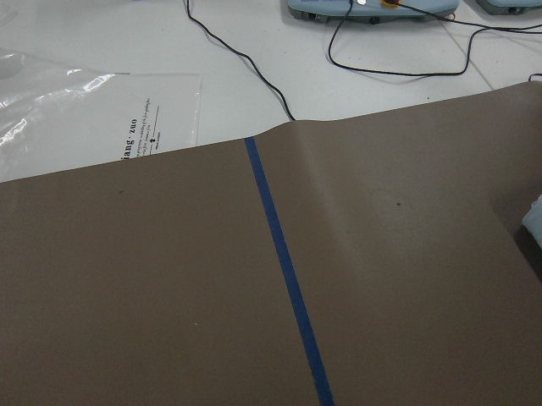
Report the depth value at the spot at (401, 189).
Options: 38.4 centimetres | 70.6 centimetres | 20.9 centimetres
38.4 centimetres
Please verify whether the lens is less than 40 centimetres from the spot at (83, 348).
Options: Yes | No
Yes
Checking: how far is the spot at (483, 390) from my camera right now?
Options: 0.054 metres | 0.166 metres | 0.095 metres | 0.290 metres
0.290 metres
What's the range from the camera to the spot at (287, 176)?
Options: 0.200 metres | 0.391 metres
0.391 metres
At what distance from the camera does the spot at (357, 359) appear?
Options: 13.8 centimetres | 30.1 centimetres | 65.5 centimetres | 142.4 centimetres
30.1 centimetres
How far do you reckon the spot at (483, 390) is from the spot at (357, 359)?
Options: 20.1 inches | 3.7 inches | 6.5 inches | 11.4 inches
3.7 inches
